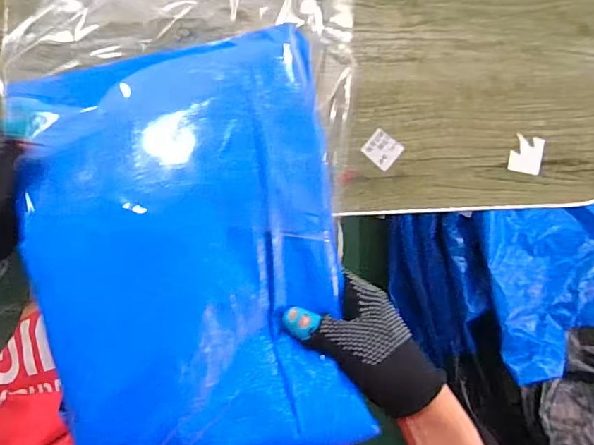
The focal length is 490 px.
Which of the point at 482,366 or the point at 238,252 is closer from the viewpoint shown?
the point at 238,252

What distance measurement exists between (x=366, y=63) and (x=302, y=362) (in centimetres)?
26.9

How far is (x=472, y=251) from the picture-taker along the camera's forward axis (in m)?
0.808

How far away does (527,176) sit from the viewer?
0.493 metres

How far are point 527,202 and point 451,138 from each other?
9.3 centimetres

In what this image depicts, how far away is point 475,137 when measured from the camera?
484mm

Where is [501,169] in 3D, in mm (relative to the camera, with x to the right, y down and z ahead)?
(180, -44, 487)

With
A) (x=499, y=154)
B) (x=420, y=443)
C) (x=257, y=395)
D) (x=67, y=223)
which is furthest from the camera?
(x=499, y=154)

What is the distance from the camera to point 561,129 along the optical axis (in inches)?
19.67

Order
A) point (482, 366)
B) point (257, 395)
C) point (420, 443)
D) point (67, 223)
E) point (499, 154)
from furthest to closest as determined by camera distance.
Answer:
point (482, 366) > point (499, 154) > point (420, 443) > point (257, 395) > point (67, 223)

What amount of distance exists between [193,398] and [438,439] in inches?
7.26

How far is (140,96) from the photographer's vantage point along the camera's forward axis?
34.4 cm

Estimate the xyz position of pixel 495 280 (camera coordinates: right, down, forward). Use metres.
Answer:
(0.290, 0.092, 0.785)

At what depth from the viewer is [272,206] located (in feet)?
1.137

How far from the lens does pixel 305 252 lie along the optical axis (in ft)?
1.177

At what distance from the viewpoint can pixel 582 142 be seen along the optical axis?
50.4 centimetres

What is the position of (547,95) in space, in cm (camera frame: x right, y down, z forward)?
(22.0, -11.1, 50.2)

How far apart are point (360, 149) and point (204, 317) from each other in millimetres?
217

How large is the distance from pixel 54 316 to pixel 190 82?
0.623 ft

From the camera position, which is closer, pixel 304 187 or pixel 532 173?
pixel 304 187

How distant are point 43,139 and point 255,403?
228 mm

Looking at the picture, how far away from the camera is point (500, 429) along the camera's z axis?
77.3cm

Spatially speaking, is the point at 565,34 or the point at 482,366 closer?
the point at 565,34
